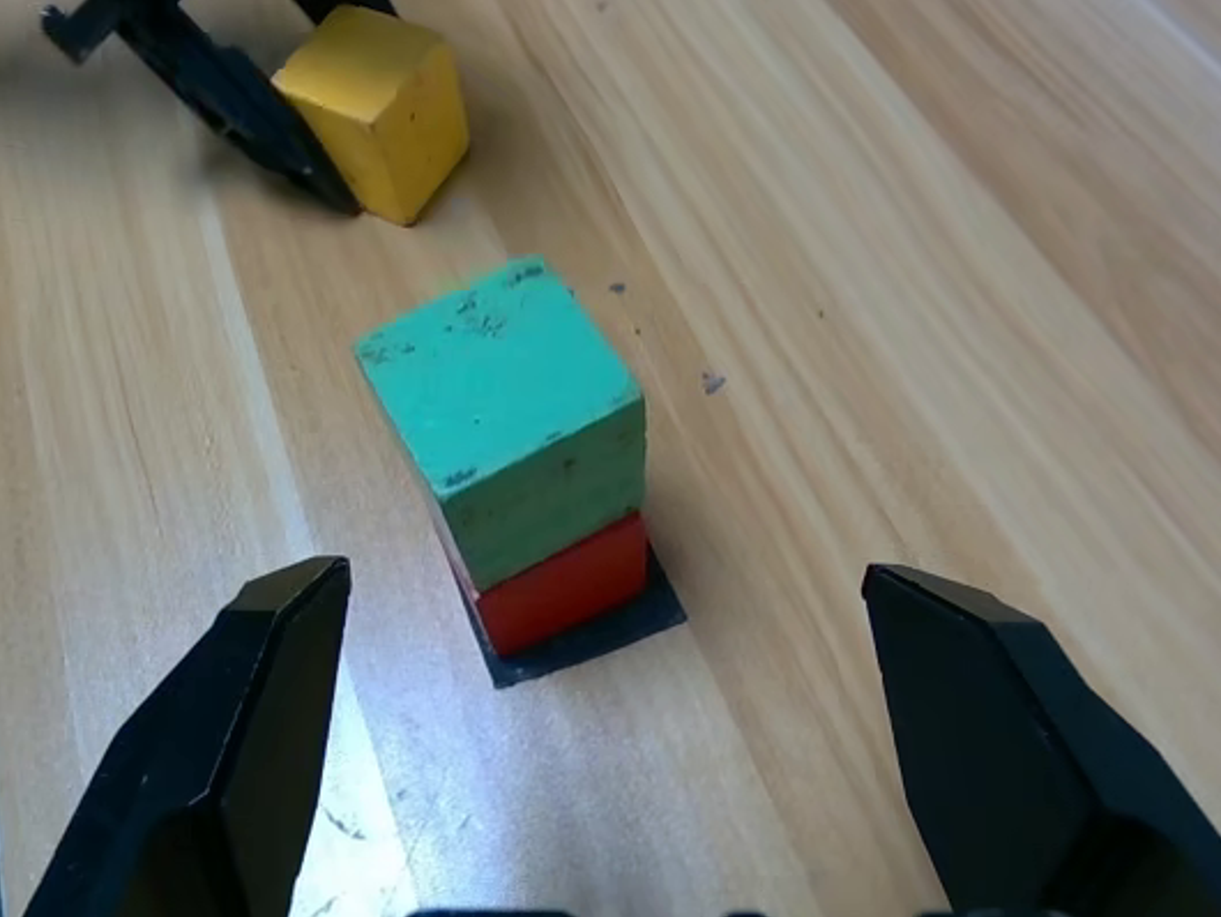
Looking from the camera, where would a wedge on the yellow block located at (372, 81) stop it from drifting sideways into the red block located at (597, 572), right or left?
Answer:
right
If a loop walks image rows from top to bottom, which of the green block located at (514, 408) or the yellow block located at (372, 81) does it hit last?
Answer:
the green block
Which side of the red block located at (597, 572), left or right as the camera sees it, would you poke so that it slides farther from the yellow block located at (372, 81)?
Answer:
left
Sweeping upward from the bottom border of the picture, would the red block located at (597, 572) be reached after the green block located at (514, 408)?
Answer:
no
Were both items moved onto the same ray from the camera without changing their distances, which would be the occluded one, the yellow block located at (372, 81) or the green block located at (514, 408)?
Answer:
the yellow block
